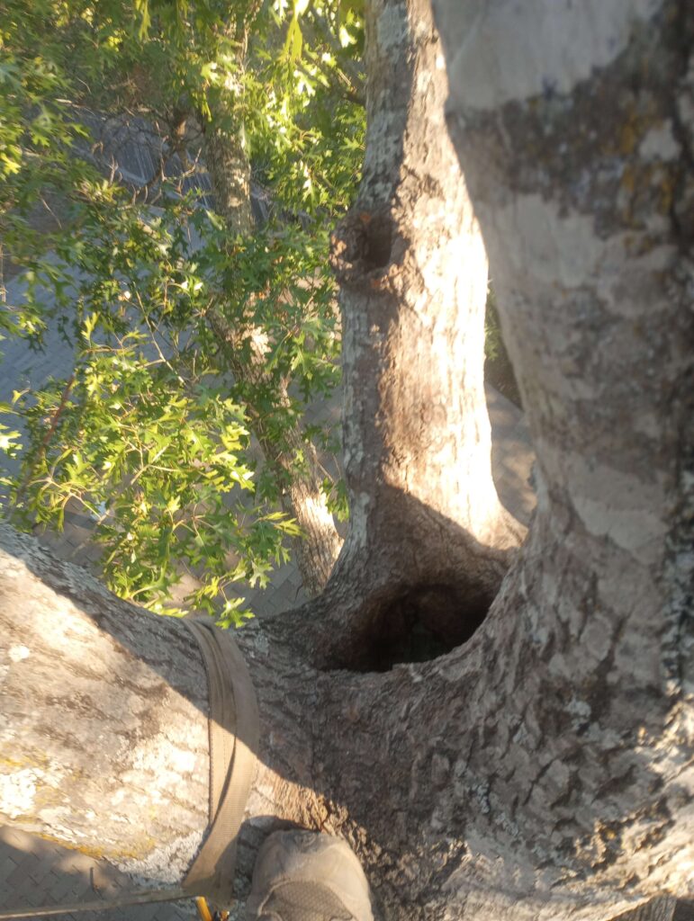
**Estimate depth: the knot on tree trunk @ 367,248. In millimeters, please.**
Approx. 970 mm.

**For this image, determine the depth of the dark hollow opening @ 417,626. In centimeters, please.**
Approx. 104.1 cm.

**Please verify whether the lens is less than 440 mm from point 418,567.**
No.

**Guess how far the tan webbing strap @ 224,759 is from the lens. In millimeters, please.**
Approx. 747 mm.

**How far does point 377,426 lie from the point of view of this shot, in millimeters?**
Approx. 980 mm.

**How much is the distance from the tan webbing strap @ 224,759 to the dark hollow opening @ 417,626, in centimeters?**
Approx. 34.6 cm.

